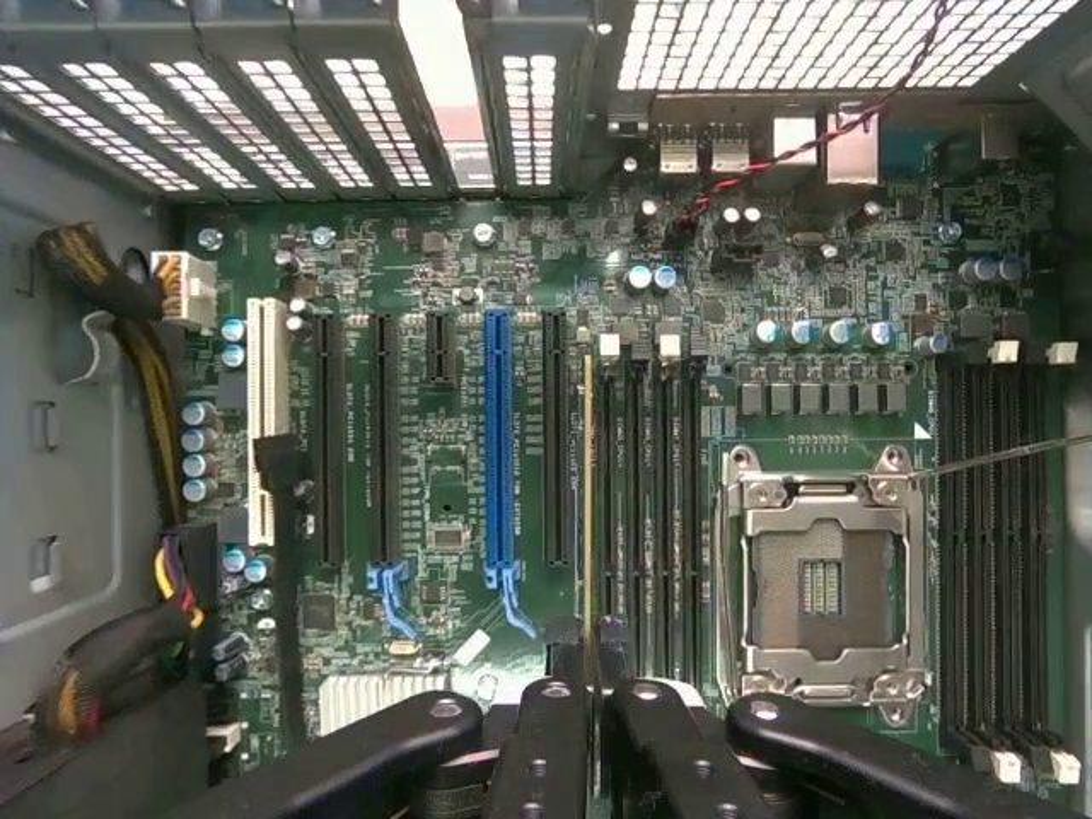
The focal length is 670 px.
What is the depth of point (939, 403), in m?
0.244
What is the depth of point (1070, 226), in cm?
24.1
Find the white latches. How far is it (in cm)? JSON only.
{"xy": [667, 347], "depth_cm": 22.6}
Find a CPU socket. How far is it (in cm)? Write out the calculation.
Position in the image: (818, 582)
Edges: (742, 589), (926, 583)
Span in pixels = sqrt((926 - 742)**2 + (589 - 583)**2) = 184 px
Physical span ~ 6.8 cm
Distance from the camera = focal length * physical span / span in pixels = 670 * 6.8 / 184 = 24.8 cm
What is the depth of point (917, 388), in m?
0.245
